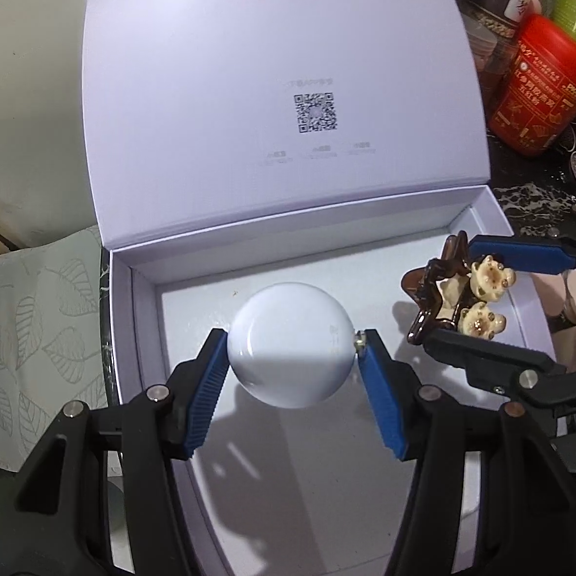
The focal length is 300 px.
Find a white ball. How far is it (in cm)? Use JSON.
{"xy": [292, 352], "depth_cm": 10.2}
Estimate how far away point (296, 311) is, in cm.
10.8
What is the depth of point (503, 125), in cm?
24.6
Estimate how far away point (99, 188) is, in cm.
11.9
